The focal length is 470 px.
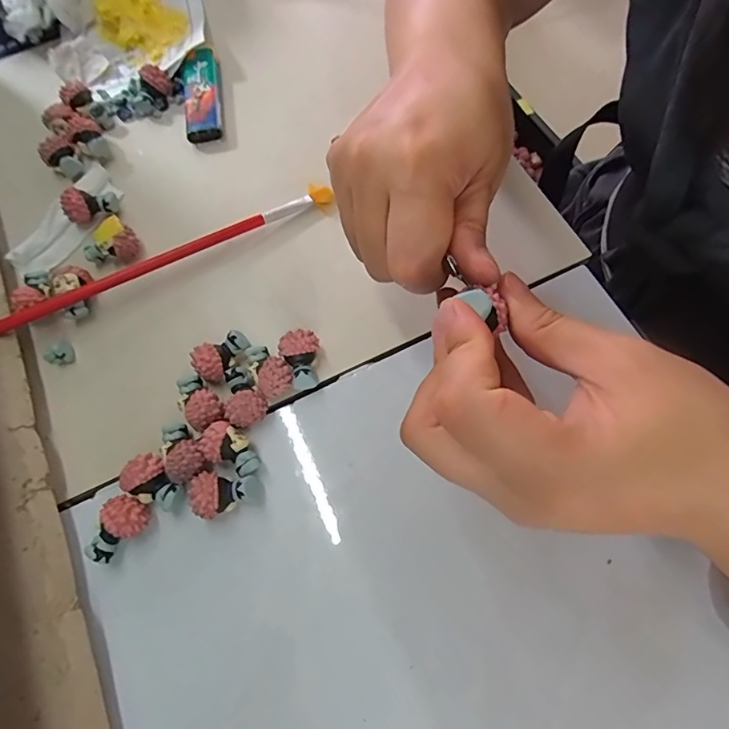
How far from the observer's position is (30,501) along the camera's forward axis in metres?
0.212

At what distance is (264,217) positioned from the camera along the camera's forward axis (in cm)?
27.0

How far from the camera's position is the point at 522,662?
0.624ft

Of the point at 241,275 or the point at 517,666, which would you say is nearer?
the point at 517,666

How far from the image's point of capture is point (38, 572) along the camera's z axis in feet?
0.659

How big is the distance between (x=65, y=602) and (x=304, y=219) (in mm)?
221

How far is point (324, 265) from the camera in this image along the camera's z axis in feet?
0.867

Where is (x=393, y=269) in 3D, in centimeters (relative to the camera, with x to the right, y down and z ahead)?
(1.0, -3.3, 16.4)

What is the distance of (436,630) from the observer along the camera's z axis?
197mm

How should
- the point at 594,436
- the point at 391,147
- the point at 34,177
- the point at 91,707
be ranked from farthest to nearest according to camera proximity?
the point at 34,177
the point at 91,707
the point at 391,147
the point at 594,436

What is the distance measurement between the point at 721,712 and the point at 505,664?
0.262ft

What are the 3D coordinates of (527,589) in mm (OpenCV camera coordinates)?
(68, 93, 198)

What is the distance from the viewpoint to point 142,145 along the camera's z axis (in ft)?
1.019

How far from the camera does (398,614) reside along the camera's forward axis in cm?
20.2

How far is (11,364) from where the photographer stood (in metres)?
0.240

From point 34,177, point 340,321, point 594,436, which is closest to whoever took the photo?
point 594,436

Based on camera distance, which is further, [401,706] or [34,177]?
[34,177]

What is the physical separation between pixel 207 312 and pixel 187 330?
0.014 meters

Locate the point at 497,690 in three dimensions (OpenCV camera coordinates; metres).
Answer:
(0.052, 0.128, 0.188)

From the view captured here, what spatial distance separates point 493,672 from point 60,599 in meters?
0.180

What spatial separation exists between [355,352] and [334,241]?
6.9cm

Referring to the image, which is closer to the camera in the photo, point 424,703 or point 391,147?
point 391,147

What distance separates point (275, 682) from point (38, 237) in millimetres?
273
